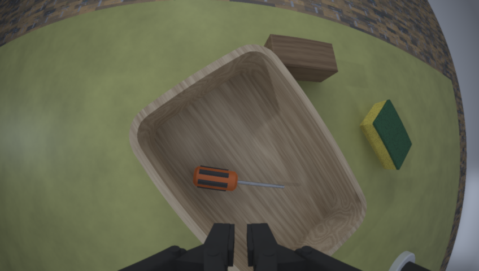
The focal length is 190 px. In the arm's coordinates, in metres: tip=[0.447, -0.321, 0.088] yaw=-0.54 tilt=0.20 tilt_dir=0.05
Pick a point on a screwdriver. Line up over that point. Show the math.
Screwdriver: at (222, 179)
Spot straight below the gripper: (223, 190)
Error right in the picture ≈ -0.003 m
Error up in the picture ≈ 0.015 m
Picture right, in the arm's axes = (cos(yaw), sin(yaw)) = (cos(-0.54), sin(-0.54)) = (0.858, -0.514)
Picture up, in the arm's axes = (-sin(yaw), cos(yaw)) = (0.514, 0.858)
Move = error right × picture right + error up × picture up = -0.003 × (0.858, -0.514) + 0.015 × (0.514, 0.858) = (0.005, 0.014) m
New position = tip + move = (0.447, -0.321) + (0.005, 0.014) = (0.452, -0.307) m
Distance to move = √(0.005² + 0.014²) = 0.015 m
Lined up to begin with (within 0.02 m)? 0.015 < 0.02, so yes
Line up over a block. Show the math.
Block: at (304, 57)
Spot straight below the gripper: (223, 190)
Error right in the picture ≈ 0.084 m
Error up in the picture ≈ 0.145 m
Picture right, in the arm's axes = (cos(yaw), sin(yaw)) = (cos(-0.54), sin(-0.54)) = (0.858, -0.514)
Picture up, in the arm's axes = (-sin(yaw), cos(yaw)) = (0.514, 0.858)
Move = error right × picture right + error up × picture up = 0.084 × (0.858, -0.514) + 0.145 × (0.514, 0.858) = (0.147, 0.081) m
New position = tip + move = (0.447, -0.321) + (0.147, 0.081) = (0.594, -0.240) m
Distance to move = √(0.147² + 0.081²) = 0.168 m
Lined up to begin with (within 0.02 m)? 0.168 ≥ 0.02, so no
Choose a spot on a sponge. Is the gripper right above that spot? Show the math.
Sponge: at (386, 135)
Spot straight below the gripper: (223, 190)
Error right in the picture ≈ 0.222 m
Error up in the picture ≈ 0.061 m
Picture right, in the arm's axes = (cos(yaw), sin(yaw)) = (cos(-0.54), sin(-0.54)) = (0.858, -0.514)
Picture up, in the arm's axes = (-sin(yaw), cos(yaw)) = (0.514, 0.858)
Move = error right × picture right + error up × picture up = 0.222 × (0.858, -0.514) + 0.061 × (0.514, 0.858) = (0.222, -0.062) m
New position = tip + move = (0.447, -0.321) + (0.222, -0.062) = (0.669, -0.383) m
Distance to move = √(0.222² + (-0.062)²) = 0.230 m
Lined up (within 0.02 m)? 0.230 ≥ 0.02, so no
